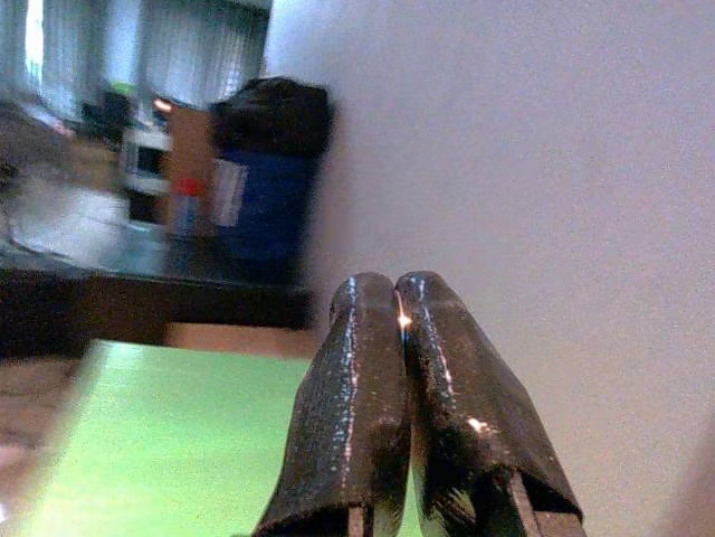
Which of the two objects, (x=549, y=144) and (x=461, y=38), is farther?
(x=461, y=38)

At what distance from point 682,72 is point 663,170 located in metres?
0.072

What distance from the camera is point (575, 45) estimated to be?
433mm

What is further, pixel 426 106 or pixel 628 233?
pixel 426 106

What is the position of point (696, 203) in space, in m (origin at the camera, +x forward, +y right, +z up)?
(0.315, 0.235, 0.044)

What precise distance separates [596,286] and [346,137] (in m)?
0.751

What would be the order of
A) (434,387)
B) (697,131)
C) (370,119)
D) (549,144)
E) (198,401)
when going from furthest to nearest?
1. (370,119)
2. (198,401)
3. (549,144)
4. (697,131)
5. (434,387)

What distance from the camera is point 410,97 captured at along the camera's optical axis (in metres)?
0.762

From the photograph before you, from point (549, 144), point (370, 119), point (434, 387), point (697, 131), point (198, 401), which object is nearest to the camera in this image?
point (434, 387)

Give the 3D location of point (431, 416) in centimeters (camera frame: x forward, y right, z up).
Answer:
(6.3, 1.0, -2.1)

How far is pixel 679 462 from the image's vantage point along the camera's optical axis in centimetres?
30.4

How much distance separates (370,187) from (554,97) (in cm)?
45.6

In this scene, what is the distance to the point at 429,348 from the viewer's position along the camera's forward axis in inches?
2.71

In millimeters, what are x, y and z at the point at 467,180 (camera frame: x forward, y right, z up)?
(578, 139, 109)

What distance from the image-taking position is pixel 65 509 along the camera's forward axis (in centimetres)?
42.1

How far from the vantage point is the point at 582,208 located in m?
0.404

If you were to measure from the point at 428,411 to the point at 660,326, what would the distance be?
33.6 cm

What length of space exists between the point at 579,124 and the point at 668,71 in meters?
0.082

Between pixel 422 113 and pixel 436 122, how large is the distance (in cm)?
5.1

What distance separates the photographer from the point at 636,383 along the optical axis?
0.339m

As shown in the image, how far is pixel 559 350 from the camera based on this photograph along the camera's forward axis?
1.341 feet

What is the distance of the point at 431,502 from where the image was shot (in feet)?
0.212

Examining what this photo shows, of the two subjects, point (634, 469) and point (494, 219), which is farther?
point (494, 219)
